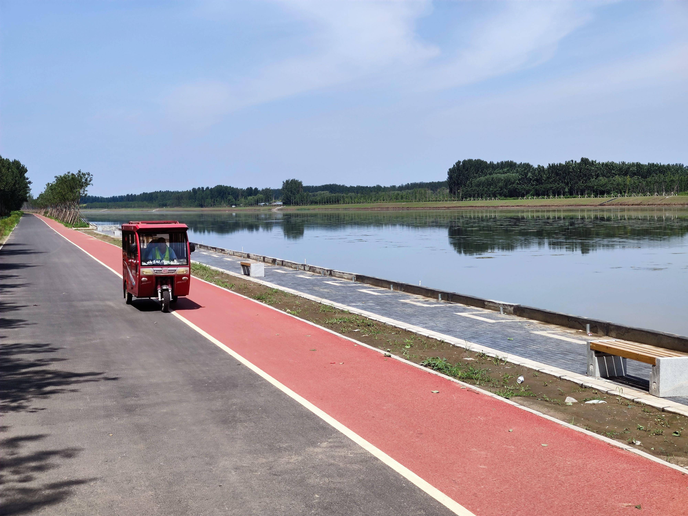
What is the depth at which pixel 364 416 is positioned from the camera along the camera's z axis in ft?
26.0

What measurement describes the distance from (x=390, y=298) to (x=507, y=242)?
3134 cm

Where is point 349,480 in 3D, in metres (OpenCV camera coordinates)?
(0.05, 2.26, 6.02)

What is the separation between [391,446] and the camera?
6.90m

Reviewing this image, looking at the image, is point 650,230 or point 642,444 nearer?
point 642,444

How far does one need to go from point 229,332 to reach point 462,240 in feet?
139

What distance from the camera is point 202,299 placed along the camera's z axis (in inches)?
746

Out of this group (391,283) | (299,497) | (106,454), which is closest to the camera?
(299,497)

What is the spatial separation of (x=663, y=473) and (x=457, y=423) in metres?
2.39

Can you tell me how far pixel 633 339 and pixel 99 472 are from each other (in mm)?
10668

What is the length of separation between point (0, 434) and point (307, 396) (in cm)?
399

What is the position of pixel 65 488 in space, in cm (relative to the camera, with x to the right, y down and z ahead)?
(-274, 228, 585)

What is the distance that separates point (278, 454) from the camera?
6.69 m

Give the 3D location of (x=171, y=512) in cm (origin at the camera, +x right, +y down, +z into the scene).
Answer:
(-157, 231, 539)

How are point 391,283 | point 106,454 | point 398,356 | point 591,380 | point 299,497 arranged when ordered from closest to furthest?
1. point 299,497
2. point 106,454
3. point 591,380
4. point 398,356
5. point 391,283

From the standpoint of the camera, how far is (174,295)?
16.8 meters

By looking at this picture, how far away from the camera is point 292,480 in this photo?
6.04 m

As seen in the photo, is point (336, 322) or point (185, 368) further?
point (336, 322)

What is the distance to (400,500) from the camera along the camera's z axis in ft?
18.4

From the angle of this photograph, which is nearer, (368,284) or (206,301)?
(206,301)

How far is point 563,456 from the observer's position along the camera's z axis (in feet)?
21.6

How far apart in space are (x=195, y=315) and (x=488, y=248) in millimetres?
32067

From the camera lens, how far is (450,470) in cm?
624
